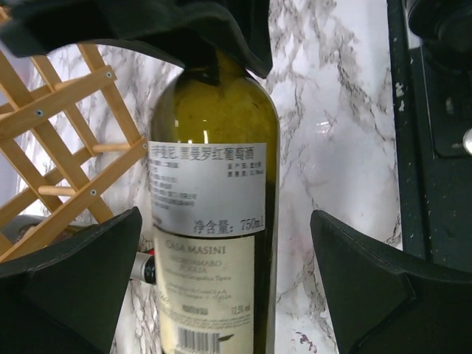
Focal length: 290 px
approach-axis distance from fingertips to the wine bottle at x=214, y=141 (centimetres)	1.9
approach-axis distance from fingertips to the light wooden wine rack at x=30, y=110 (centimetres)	15.8
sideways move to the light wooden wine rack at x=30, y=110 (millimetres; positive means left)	+202
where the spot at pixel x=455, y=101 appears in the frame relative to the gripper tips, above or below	above
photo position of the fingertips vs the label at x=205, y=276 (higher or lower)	higher
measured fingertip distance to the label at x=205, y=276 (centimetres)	3.1
